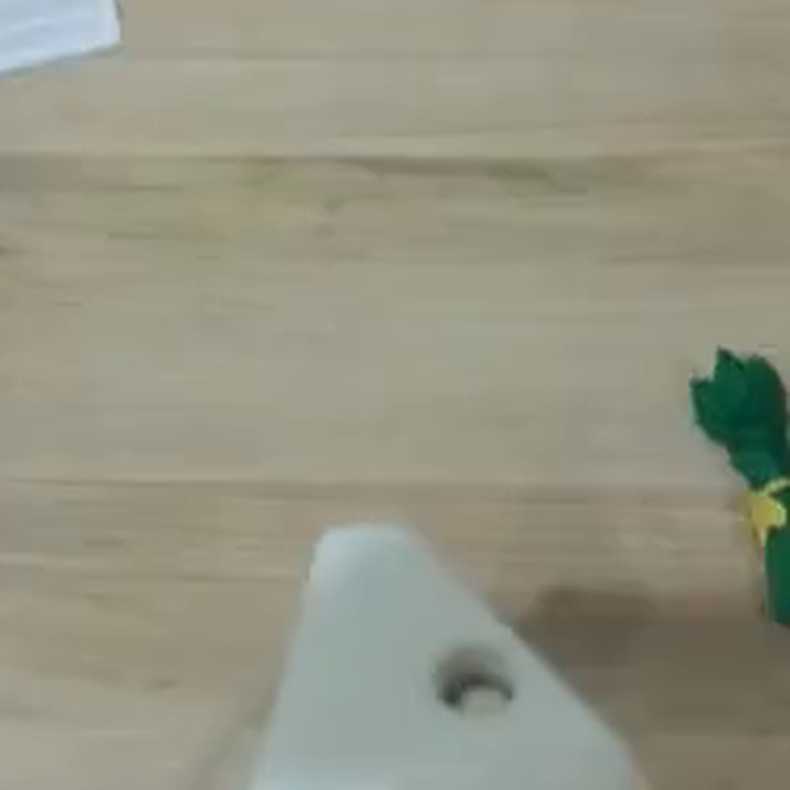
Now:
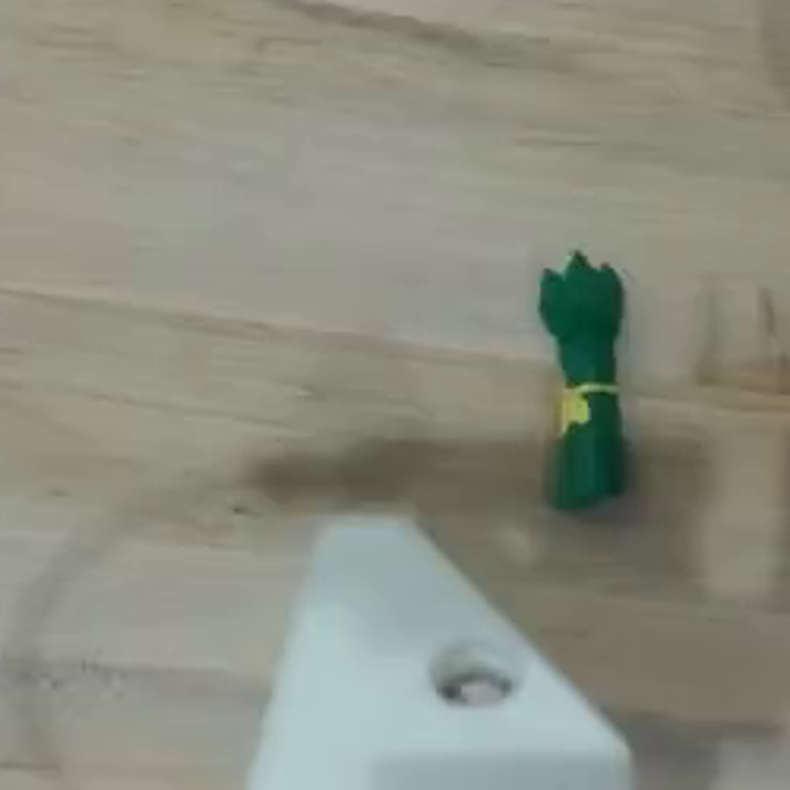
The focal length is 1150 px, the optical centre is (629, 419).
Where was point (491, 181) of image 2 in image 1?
[578, 305]
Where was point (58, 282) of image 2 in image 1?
[157, 468]
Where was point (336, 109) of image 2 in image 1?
[416, 257]
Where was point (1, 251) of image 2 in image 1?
[102, 444]
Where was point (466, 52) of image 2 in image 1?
[540, 181]
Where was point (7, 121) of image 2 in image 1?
[103, 317]
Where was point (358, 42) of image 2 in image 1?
[432, 189]
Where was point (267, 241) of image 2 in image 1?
[357, 399]
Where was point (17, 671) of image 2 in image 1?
out of view
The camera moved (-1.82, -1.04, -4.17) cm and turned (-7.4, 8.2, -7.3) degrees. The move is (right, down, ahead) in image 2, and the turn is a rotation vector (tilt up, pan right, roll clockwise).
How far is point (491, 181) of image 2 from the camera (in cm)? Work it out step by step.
Same point in image 1: (578, 305)
Lens distortion: small
Without the rotation = (578, 305) rotated by (7.4, -8.2, 7.3) degrees = (433, 133)
Shift in x = 433 − 491 = -58 px
Pixels from centre = 433 − 629 = -196 px
Depth = (focal length × move right − pixels from centre × move ahead) ÷ shift = (1150 × (-1.82) − (-196) × (-4.17)) ÷ (-58) = (-2093 − 817.32) ÷ (-58) = -2910.32 ÷ (-58) = 50.2 cm
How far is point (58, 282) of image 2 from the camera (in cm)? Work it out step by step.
Same point in image 1: (157, 468)
Lens distortion: small
Without the rotation = (157, 468) rotated by (7.4, -8.2, 7.3) degrees = (-45, 241)
Shift in x = -45 − 58 = -103 px
Pixels from centre = -45 − 629 = -674 px
Depth = (focal length × move right − pixels from centre × move ahead) ÷ shift = (1150 × (-1.82) − (-674) × (-4.17)) ÷ (-103) = (-2093 − 2810.58) ÷ (-103) = -4903.58 ÷ (-103) = 47.6 cm
